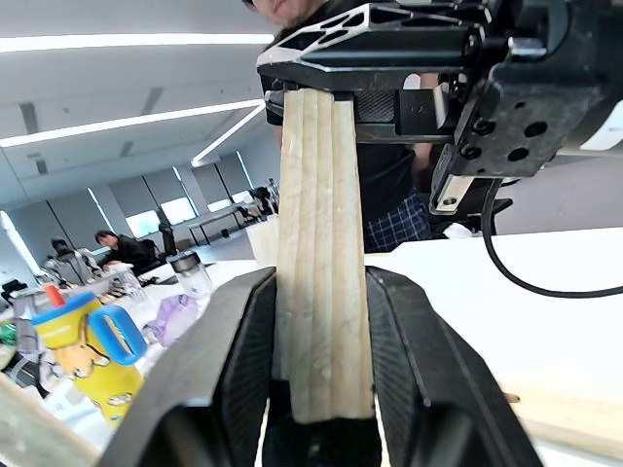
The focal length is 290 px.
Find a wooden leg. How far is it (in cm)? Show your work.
Location: (321, 272)
Edge pixels: (277, 258), (362, 252)
Span in pixels = √((362 - 277)² + (258 - 252)²) = 85 px
True span ≈ 2.7 cm
Depth = focal length × true span / span in pixels = 290 × 2.7 / 85 = 9.2 cm
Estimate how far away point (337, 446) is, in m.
0.073
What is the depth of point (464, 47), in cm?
11.1
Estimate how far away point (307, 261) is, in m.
0.093
